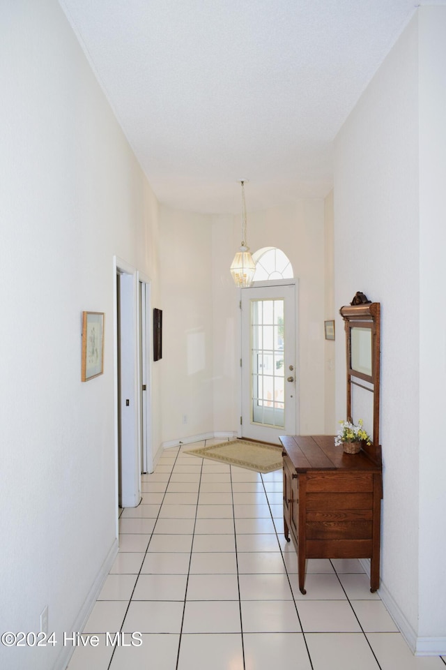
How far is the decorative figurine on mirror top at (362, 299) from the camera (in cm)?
294.9
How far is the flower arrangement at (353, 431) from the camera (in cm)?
296.5
